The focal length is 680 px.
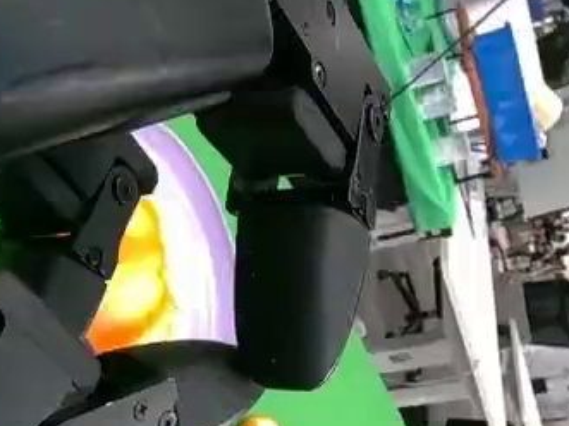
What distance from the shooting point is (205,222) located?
483 millimetres

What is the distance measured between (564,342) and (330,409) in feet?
10.598

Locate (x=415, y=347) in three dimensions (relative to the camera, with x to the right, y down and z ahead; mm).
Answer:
(285, 296, 1463)

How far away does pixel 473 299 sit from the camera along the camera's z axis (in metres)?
1.380

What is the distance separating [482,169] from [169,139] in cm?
96.4

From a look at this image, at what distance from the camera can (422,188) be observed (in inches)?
44.20

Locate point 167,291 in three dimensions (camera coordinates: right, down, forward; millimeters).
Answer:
(-62, 42, 358)

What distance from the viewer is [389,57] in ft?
3.471

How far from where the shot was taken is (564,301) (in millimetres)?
3456

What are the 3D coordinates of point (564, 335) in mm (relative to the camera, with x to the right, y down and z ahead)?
(1463, 644, 3490)

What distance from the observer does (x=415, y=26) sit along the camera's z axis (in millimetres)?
1211

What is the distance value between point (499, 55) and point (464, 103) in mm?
95

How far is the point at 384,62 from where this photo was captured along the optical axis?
41.84 inches

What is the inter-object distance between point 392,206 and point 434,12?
0.488 m

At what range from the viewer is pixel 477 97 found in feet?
3.688

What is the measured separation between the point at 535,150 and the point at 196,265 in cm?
80.6

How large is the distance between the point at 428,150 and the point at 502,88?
0.497 feet

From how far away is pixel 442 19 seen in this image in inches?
54.88
